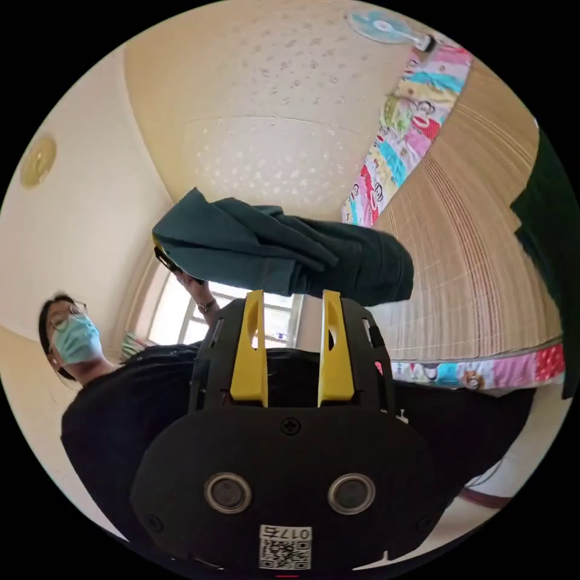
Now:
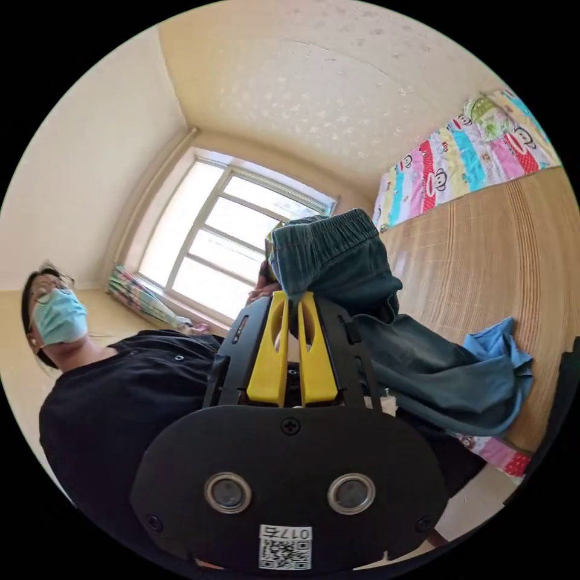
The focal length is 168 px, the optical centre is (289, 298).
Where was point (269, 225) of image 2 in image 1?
hidden
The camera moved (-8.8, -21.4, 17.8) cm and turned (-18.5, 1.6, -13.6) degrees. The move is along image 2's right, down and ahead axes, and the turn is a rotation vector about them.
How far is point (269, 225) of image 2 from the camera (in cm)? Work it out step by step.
In image 1: hidden, so can't triangulate
Depth by eye ≈ 254.1 cm
